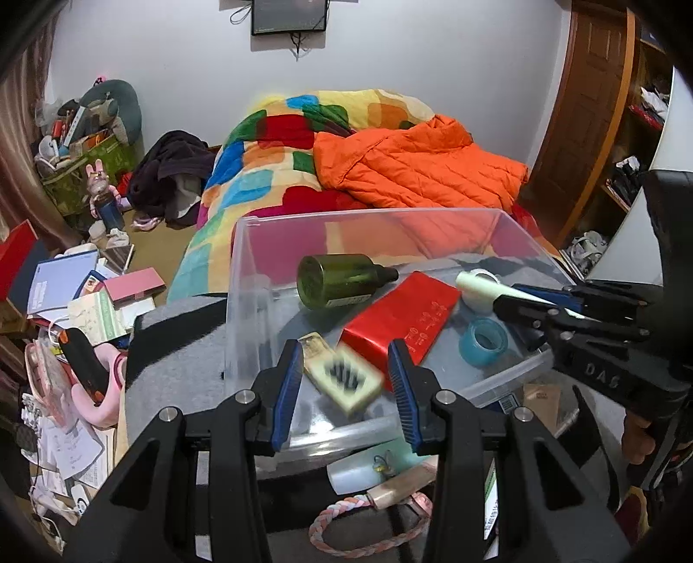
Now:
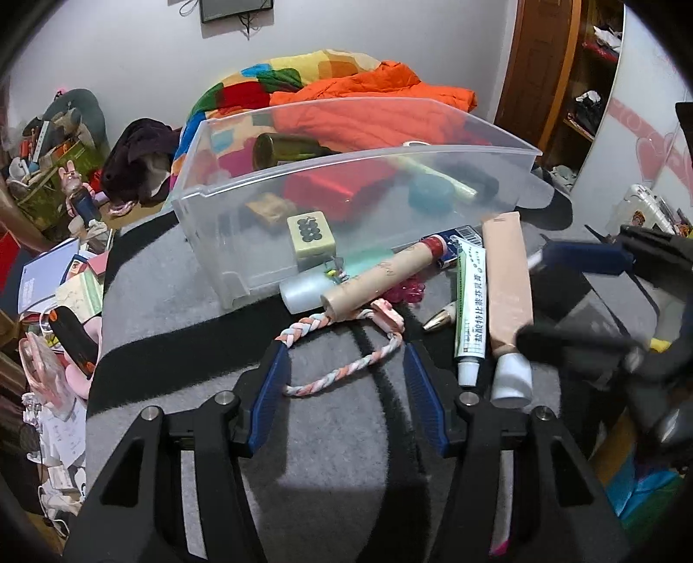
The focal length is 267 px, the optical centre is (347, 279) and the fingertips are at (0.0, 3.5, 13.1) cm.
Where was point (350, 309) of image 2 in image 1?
[392, 503]
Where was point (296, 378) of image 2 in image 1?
[336, 542]
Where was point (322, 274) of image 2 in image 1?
[370, 466]
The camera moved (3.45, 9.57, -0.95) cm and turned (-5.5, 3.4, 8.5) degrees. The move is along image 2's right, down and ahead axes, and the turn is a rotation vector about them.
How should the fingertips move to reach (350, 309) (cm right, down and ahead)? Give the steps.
In image 1: (392, 503)
Lens distortion: too large to triangulate
Depth by eye ≈ 13.1 cm
Right of the camera = (x - centre x) · depth / focal length = (350 - 347) · 13.1 / 267 = 0.1 cm
Down from the camera = (y - centre y) · depth / focal length = (309 - 279) · 13.1 / 267 = 1.5 cm
Offset = (right, down, depth) - fingertips = (0.1, 1.5, 13.1) - (0.0, 3.5, 13.1) = (0.1, -2.0, 0.0) cm
Between the fingers? no
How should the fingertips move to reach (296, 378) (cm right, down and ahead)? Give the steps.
In image 1: (336, 542)
Lens distortion: too large to triangulate
Depth by eye ≈ 12.0 cm
Right of the camera ≈ -2.4 cm
Down from the camera ≈ 4.7 cm
Offset = (right, down, depth) - fingertips = (-2.4, 4.7, 12.0) - (0.0, 3.5, 13.1) = (-2.4, 1.2, -1.1) cm
Between the fingers? maybe
